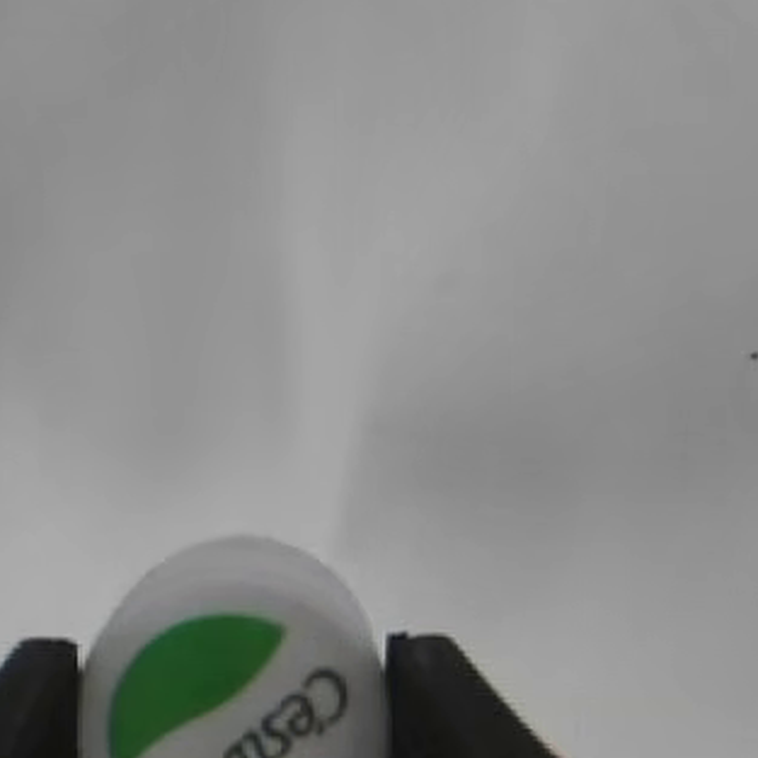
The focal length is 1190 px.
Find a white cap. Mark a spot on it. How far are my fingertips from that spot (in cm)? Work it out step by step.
Where the fingertips would meet: at (236, 728), depth ≈ 12.1 cm
White cap: at (231, 708), depth ≈ 10.7 cm
Forward = object depth − fingertip depth = 10.7 − 12.1 = -1.4 cm
Right of the fingertips ≈ 0.0 cm
Down from the fingertips ≈ -0.5 cm
Straight-line distance = √(forward² + right² + down²) = √((-1.4)² + 0.0² + (-0.5)²) = 1.5 cm
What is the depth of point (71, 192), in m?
0.151
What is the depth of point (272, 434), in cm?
15.3
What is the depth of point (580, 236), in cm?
14.6
